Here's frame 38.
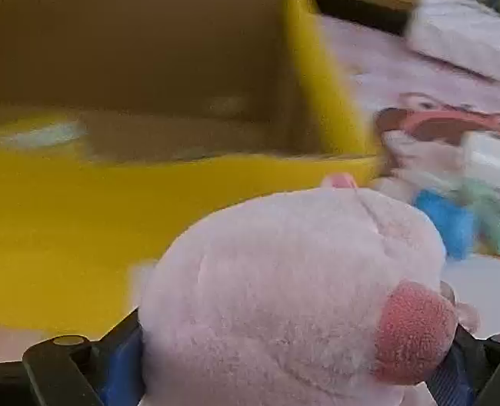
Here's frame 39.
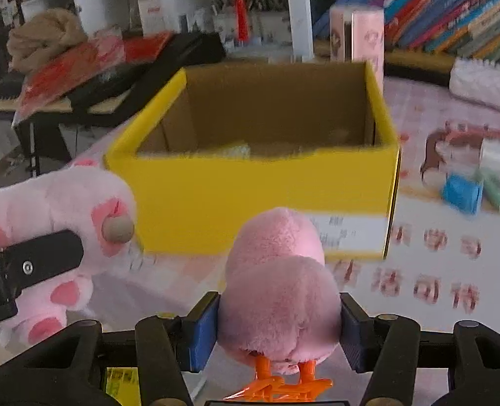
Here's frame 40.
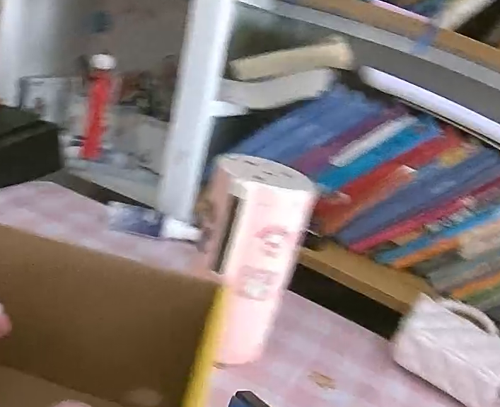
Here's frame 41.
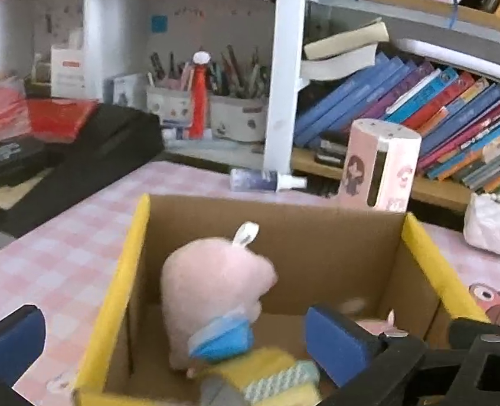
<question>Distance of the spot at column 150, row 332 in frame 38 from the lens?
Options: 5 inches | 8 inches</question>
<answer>5 inches</answer>
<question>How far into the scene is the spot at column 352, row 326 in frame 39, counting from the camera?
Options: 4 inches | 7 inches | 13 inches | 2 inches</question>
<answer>4 inches</answer>
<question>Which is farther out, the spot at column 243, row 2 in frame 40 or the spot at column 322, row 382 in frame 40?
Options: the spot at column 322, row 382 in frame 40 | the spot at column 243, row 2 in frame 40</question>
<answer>the spot at column 243, row 2 in frame 40</answer>
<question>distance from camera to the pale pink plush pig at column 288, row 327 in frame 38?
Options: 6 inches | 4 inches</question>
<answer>4 inches</answer>
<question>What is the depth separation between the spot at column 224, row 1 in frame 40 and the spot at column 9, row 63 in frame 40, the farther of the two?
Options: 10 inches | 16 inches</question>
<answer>10 inches</answer>
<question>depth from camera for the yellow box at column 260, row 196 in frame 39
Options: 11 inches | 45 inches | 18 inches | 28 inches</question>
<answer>11 inches</answer>
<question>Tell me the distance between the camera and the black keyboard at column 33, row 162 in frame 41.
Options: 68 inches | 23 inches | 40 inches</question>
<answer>23 inches</answer>
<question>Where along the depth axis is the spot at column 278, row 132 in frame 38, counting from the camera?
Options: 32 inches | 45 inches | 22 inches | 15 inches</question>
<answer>15 inches</answer>
